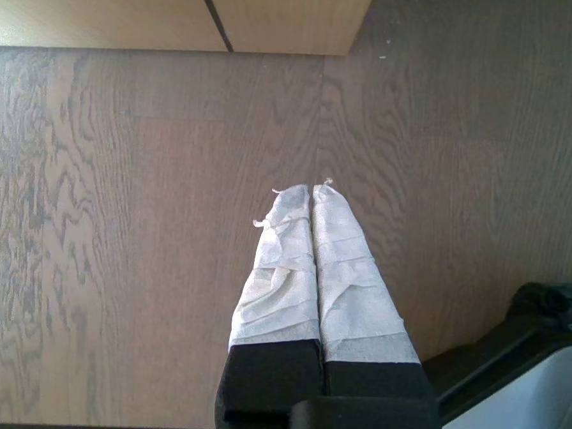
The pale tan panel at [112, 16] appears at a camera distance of 17.5 inches.
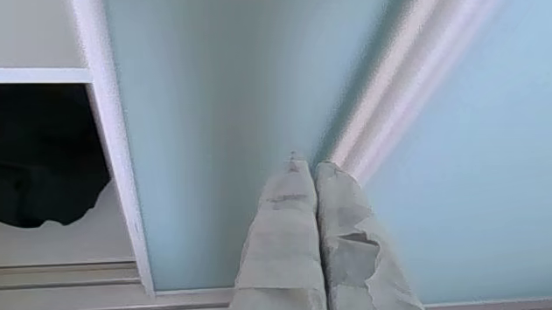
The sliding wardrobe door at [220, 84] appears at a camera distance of 13.1 inches.
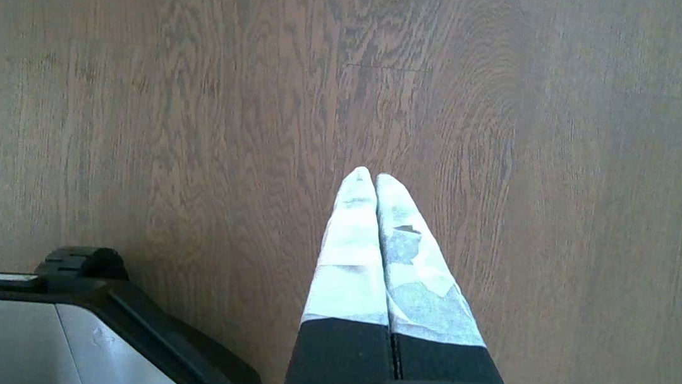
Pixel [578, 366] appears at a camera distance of 23.9 inches.
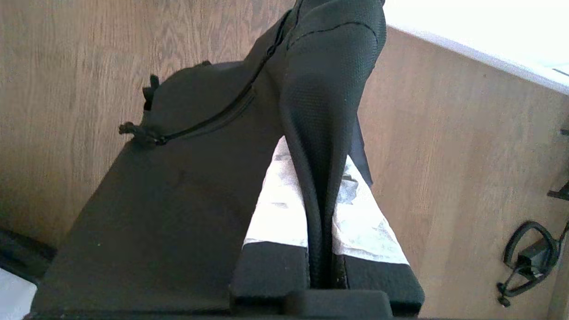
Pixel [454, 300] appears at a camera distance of 40.4 inches.
